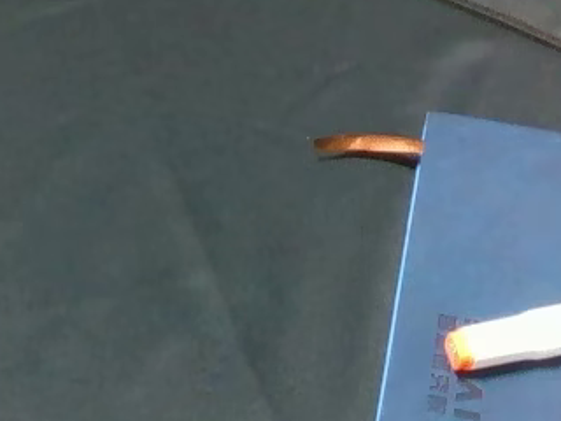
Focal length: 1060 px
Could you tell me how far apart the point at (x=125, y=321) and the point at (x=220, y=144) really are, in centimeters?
Around 9.4 cm.
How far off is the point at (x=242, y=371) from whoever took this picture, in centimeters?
About 38.3 cm from the camera.
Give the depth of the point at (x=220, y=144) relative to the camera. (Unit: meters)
About 0.447 m.
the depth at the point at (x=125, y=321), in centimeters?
Its depth is about 39.3 cm.
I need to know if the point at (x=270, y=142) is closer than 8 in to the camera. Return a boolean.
False
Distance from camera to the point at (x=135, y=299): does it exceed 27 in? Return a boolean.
False
